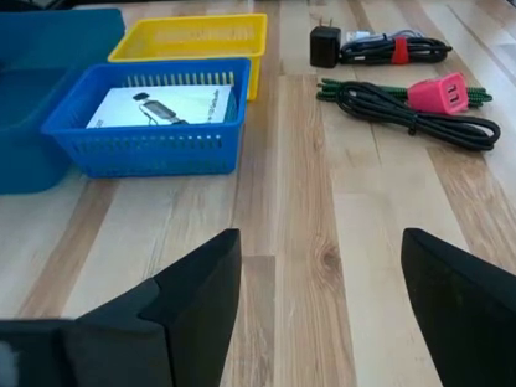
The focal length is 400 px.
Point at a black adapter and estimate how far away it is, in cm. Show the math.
Position in the image: (326, 35)
Edges: (325, 26), (325, 67)
Span in the image = 67 - 26 = 41 px
True span ~ 4.6 cm
Distance = focal length * true span / span in the image = 400 * 4.6 / 41 = 44.9 cm
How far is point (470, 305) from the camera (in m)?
0.073
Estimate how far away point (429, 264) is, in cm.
8.9
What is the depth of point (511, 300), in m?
0.066
